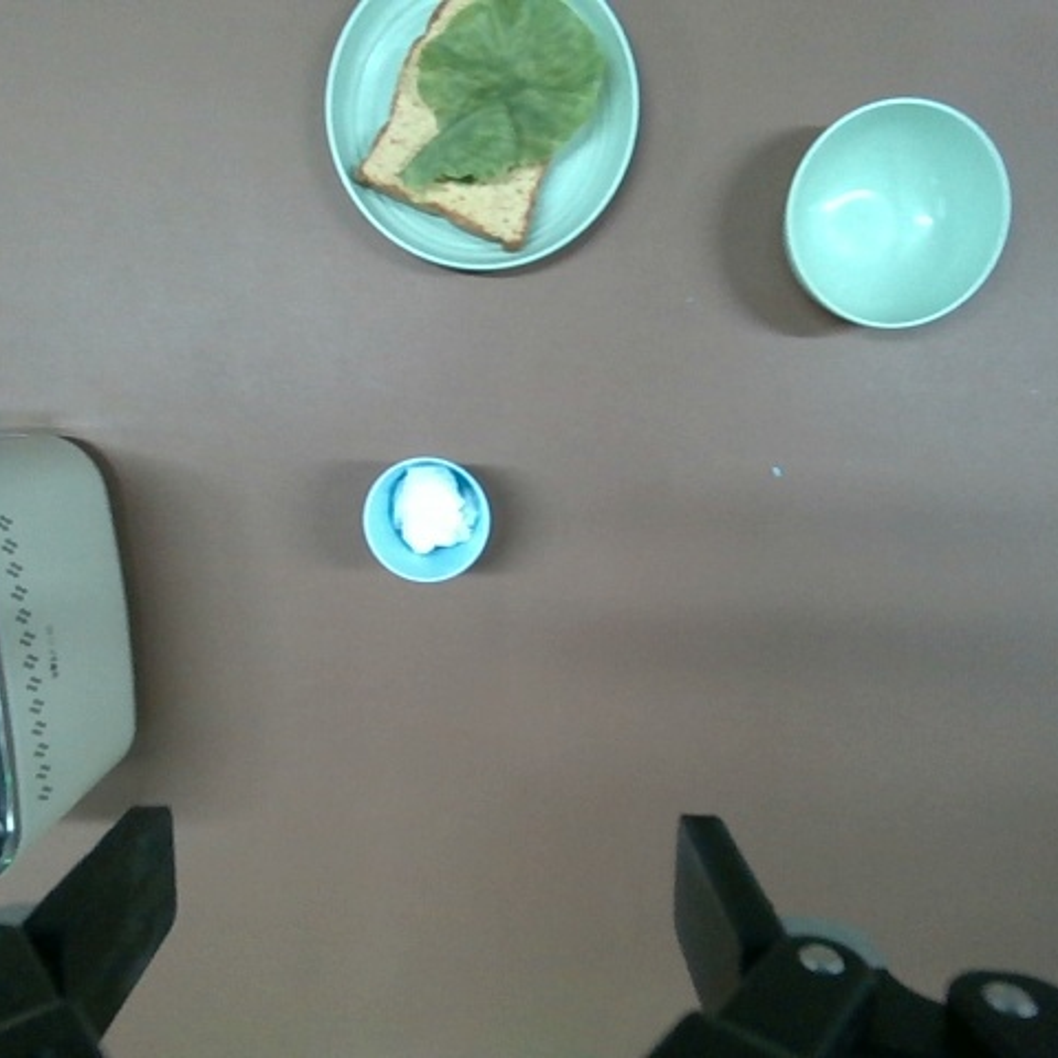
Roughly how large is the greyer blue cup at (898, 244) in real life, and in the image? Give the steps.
True size ~ 13.6 cm
Endpoints: (898, 100), (898, 327)
Size in pixels = 327 - 100 = 227 px
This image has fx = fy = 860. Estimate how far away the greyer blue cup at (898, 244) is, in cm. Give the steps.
Depth = focal length * true size / size in pixels = 860 * 13.6 / 227 = 51.5 cm
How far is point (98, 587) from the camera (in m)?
0.564
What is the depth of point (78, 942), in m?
0.116
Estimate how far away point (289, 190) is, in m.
0.573
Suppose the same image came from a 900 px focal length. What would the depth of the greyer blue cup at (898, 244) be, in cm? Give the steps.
Depth = focal length * true size / size in pixels = 900 * 13.6 / 227 = 53.9 cm
